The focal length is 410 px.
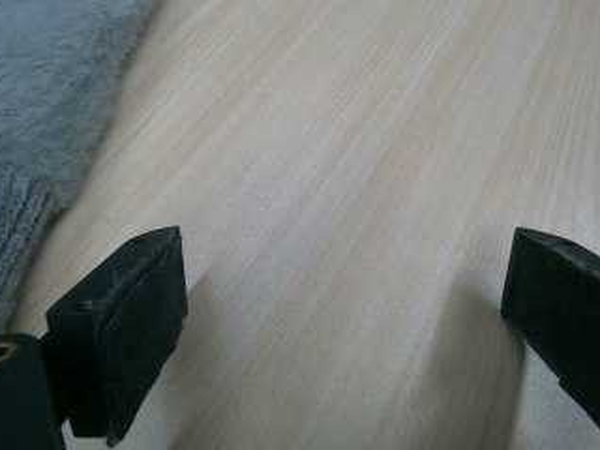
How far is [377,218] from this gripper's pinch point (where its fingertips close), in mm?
15

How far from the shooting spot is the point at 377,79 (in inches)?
5.61

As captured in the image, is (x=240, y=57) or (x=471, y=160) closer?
(x=471, y=160)

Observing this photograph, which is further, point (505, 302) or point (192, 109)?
point (192, 109)

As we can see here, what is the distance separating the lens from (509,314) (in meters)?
0.101

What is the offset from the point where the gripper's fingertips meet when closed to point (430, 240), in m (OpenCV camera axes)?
(0.024, -0.003, 0.001)

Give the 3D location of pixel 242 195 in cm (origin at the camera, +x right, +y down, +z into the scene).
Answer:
(-1.7, -0.9, 12.1)

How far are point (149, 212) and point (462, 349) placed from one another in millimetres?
93

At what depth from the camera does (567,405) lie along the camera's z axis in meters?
0.095

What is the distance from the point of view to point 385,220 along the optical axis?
117 mm

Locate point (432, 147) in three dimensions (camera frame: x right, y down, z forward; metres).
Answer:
(0.042, -0.025, 0.129)

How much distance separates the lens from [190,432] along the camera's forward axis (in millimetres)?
93

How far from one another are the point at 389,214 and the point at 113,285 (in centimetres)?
7.8

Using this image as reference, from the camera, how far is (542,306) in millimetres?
78

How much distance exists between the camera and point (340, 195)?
0.121 meters

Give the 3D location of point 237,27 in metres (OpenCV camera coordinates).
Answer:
(-0.024, -0.076, 0.156)

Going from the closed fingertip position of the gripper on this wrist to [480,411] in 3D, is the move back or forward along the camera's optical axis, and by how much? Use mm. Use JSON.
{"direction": "back", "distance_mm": 19}

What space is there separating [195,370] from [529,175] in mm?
111

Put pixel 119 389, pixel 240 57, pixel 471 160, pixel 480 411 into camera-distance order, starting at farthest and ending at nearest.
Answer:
pixel 240 57
pixel 471 160
pixel 480 411
pixel 119 389

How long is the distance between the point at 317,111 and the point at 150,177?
57 millimetres

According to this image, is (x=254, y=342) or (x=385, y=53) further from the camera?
(x=385, y=53)

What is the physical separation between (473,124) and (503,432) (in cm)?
9.1

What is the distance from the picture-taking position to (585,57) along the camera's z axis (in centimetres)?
14.6

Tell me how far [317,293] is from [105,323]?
0.191 ft

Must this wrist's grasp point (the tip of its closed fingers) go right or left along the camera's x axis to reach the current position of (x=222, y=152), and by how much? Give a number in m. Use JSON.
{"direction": "left", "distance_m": 0.037}

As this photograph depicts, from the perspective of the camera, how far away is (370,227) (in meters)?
0.116

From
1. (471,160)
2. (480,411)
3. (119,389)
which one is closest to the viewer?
(119,389)
